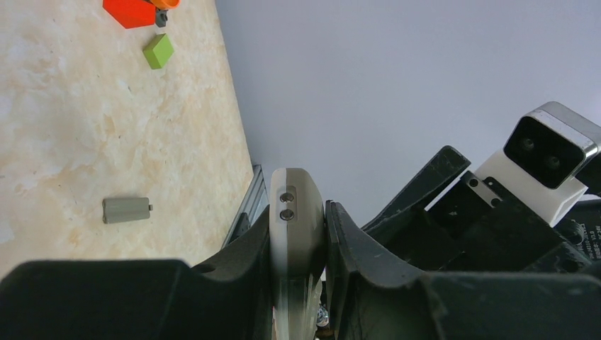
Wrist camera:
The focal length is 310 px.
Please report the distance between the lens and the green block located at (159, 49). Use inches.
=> 15.0in
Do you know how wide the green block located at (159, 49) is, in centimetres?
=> 3.1cm
